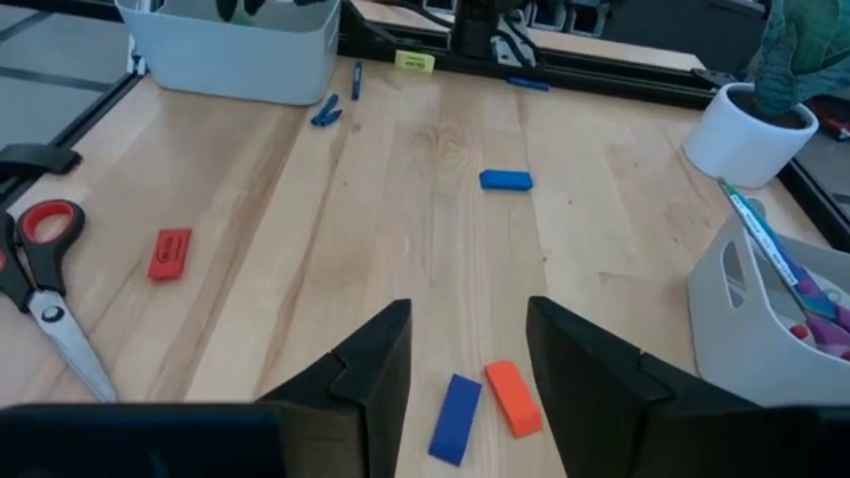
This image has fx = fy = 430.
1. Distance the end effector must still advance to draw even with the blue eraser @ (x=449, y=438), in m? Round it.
0.10 meters.
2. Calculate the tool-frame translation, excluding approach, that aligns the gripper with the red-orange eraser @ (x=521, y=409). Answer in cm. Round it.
Right: 5 centimeters; down: 13 centimeters.
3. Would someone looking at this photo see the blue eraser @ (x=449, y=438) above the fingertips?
No.
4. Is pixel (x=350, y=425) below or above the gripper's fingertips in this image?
Below.
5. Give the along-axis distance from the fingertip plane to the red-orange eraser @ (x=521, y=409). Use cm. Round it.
11 centimeters.
